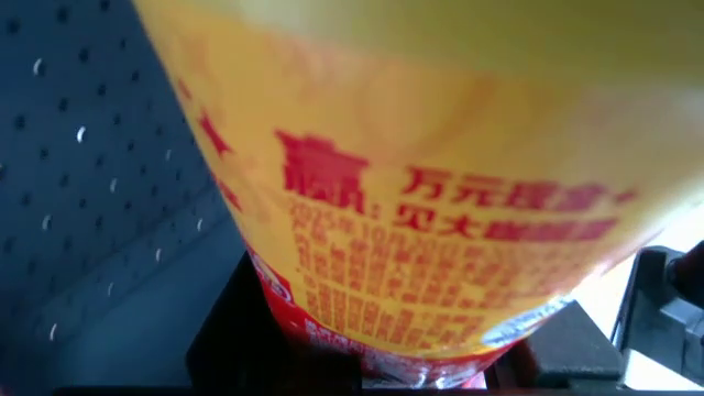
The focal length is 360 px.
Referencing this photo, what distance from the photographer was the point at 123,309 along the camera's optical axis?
30.3cm

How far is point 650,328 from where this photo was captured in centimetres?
45.3

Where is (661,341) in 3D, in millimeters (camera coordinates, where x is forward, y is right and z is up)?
(439, 389, -177)

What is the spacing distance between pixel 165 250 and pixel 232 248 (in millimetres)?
61

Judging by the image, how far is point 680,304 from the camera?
0.46 metres

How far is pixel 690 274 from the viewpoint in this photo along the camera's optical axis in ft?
1.50

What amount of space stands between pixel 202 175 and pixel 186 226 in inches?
2.07

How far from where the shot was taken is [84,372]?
0.883ft

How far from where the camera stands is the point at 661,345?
0.44m

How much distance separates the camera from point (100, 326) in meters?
0.29

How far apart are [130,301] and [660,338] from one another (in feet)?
1.98

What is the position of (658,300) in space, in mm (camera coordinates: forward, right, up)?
(471, 412, -135)

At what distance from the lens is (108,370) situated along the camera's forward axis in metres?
0.28

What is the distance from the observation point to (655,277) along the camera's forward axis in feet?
1.62

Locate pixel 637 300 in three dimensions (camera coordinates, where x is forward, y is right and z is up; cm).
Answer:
(48.0, 39.1, -13.8)
